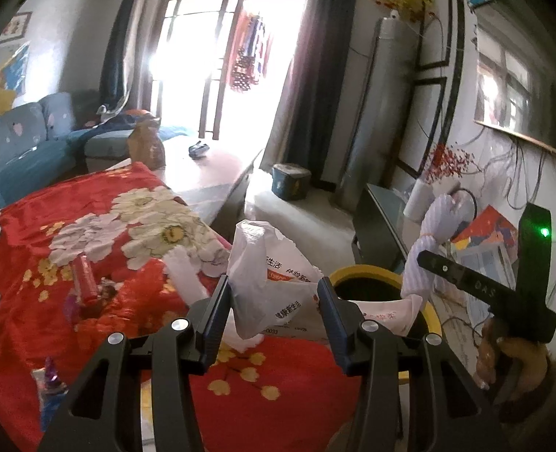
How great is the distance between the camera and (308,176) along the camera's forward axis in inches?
73.76

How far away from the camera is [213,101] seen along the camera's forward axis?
2.120m

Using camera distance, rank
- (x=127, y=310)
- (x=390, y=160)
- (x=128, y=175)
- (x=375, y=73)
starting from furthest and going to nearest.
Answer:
(x=390, y=160) → (x=375, y=73) → (x=128, y=175) → (x=127, y=310)

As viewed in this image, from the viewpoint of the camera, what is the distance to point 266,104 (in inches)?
97.21

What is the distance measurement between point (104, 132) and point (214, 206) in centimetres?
168.7

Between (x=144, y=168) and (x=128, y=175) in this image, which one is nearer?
(x=128, y=175)

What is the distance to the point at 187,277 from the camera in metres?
0.228

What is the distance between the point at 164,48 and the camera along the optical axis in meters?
1.757

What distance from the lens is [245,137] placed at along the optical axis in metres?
2.543

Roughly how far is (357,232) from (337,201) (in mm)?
701

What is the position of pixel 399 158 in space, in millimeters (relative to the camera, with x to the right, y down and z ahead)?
(1036, -575, 1661)

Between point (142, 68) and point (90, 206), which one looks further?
point (142, 68)

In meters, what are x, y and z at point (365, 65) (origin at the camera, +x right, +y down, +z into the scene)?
(0.763, -1.396, 1.483)

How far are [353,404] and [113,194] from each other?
575 mm

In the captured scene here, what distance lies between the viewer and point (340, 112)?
5.858ft

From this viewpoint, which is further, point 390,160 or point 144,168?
point 390,160

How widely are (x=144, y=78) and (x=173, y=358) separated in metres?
2.978

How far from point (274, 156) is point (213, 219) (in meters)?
1.484

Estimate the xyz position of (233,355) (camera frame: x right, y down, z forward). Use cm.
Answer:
(-4.6, 13.3, 20.1)

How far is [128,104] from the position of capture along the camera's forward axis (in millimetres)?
1887

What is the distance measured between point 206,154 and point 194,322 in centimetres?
132.1

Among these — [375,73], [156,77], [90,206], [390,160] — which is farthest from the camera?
[156,77]

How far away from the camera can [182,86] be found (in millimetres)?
2059
